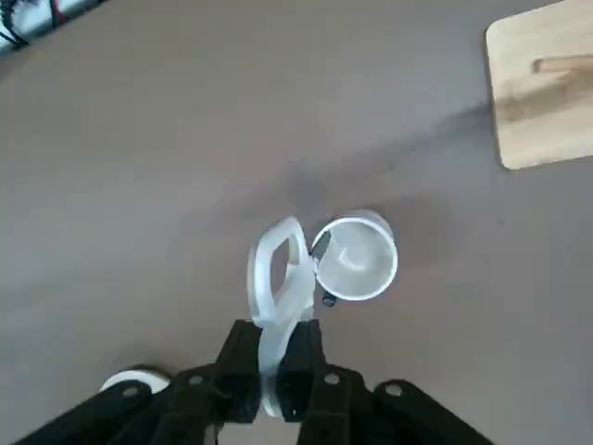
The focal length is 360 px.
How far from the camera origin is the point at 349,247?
0.466m

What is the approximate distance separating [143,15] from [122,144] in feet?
0.597

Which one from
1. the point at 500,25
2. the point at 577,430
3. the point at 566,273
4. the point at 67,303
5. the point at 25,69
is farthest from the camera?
the point at 67,303

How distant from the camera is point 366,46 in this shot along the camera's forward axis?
1.400ft

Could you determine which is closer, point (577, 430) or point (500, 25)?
point (500, 25)

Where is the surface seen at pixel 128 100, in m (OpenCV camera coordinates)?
(-0.251, -0.185, 0.523)

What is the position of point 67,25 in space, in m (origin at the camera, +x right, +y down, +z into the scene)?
(-0.343, -0.297, 0.525)

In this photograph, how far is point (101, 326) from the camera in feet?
2.060

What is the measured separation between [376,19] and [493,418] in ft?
1.758

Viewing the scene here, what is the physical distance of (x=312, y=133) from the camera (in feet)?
1.523

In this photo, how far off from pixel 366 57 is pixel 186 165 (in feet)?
0.934

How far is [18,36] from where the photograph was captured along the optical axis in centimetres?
55.6

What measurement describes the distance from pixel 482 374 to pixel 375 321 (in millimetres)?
154

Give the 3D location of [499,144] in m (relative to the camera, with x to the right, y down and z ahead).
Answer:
(0.227, -0.093, 0.403)

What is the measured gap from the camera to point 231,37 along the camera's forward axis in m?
0.466

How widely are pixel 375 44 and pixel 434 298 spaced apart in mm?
326

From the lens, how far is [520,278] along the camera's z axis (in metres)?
0.436

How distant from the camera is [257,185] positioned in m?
0.499

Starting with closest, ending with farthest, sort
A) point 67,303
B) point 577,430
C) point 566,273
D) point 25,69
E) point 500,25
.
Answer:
point 500,25 → point 566,273 → point 577,430 → point 25,69 → point 67,303

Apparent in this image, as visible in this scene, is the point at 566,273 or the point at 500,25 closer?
the point at 500,25

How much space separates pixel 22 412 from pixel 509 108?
1005 mm

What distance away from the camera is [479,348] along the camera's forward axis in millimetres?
466

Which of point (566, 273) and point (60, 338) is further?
point (60, 338)
